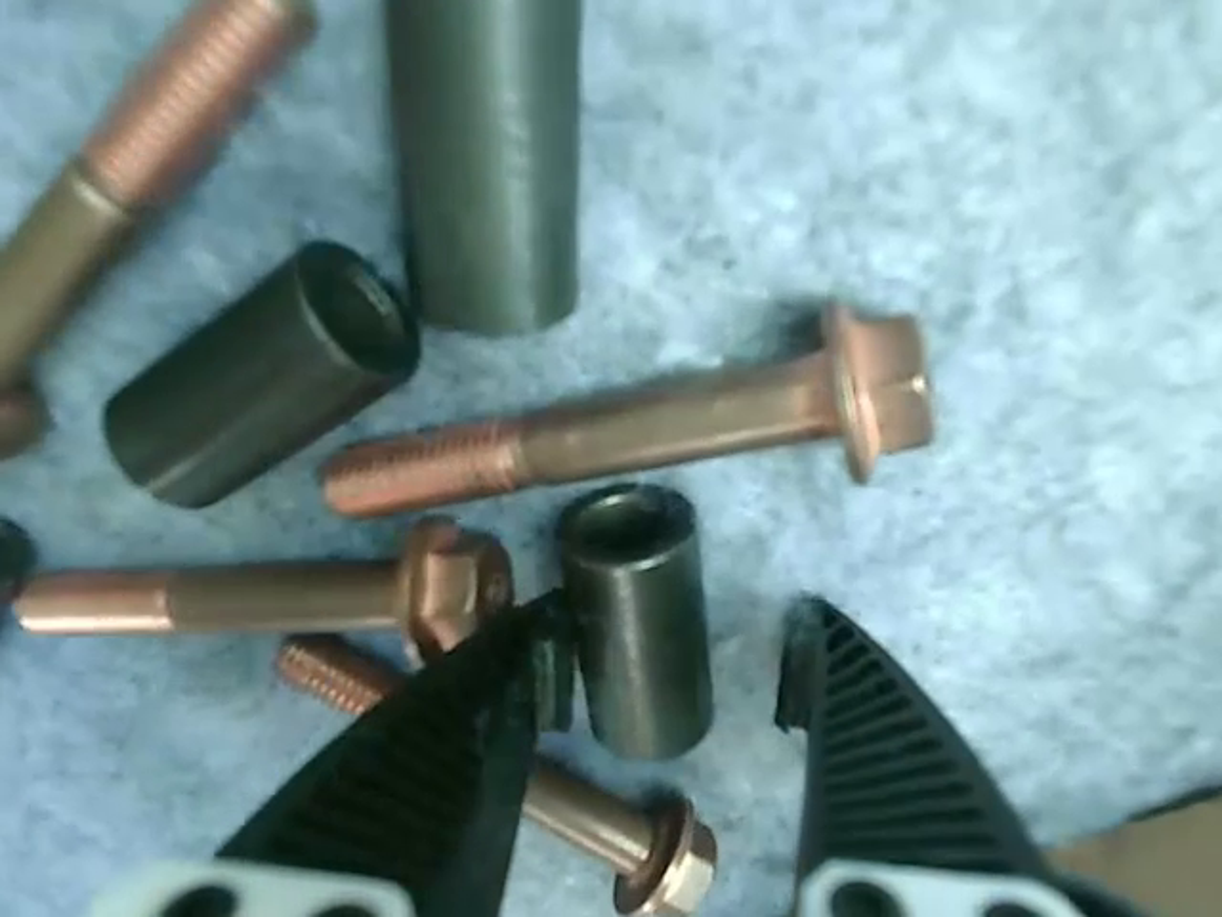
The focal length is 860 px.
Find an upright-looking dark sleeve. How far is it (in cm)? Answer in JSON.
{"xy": [636, 616], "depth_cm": 10.3}
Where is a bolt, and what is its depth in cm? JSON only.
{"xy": [632, 423], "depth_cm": 9.8}
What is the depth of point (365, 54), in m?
0.088
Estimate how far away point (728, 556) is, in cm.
11.7
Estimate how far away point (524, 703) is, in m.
0.108
